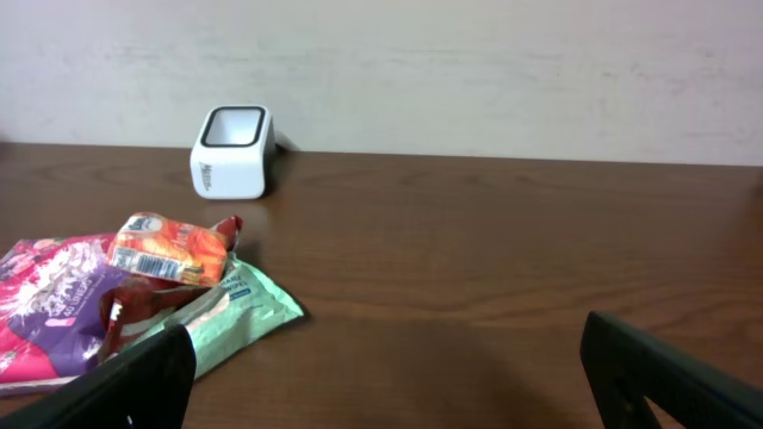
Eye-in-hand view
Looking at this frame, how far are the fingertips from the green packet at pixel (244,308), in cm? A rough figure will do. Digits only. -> 21
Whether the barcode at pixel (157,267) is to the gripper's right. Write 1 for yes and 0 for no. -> 0
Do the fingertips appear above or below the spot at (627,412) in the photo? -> above
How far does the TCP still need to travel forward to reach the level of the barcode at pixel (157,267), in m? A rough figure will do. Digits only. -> 0.15
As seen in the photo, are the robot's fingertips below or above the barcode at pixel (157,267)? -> below
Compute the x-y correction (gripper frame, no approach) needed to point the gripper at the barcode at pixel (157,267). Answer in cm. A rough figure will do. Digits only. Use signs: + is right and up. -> [-15, -7]
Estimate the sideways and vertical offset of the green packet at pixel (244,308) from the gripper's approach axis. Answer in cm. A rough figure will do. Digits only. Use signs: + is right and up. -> [-10, -10]
